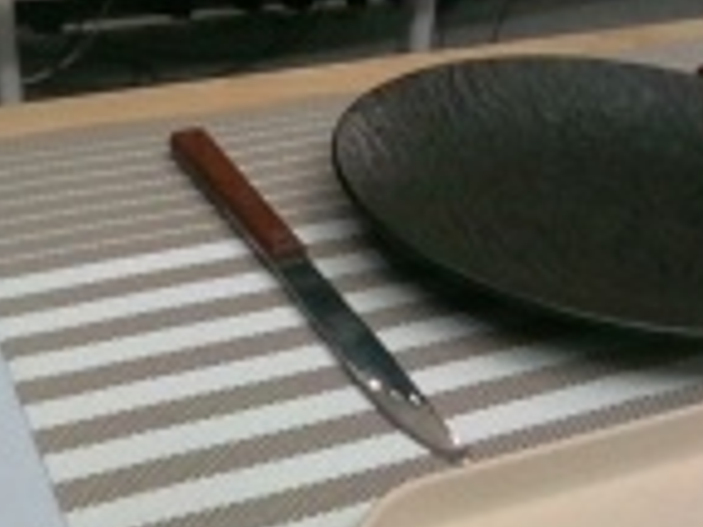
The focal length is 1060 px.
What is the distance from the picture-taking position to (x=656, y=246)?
37.9cm

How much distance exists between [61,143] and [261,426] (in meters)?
0.198

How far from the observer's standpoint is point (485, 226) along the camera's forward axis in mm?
380

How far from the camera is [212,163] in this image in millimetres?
405

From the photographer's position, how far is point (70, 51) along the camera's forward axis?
6.910 ft

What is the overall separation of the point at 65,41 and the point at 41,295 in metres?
1.918

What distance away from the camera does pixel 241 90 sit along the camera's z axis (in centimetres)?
54.8

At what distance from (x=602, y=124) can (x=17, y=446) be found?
0.283 meters

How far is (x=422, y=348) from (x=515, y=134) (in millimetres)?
144

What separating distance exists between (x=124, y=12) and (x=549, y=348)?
2069 mm

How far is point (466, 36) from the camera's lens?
2364 millimetres

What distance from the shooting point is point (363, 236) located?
1.263 ft

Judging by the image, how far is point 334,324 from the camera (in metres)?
0.331

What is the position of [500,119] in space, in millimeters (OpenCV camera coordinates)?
(60, -58, 449)

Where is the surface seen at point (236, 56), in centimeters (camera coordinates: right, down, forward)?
(-23.6, -41.6, 216.7)

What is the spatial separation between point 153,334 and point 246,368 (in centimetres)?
3.3

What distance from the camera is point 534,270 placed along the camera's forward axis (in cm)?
35.4

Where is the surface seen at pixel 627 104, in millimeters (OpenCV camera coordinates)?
(114, -66, 465)

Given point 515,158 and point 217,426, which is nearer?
point 217,426
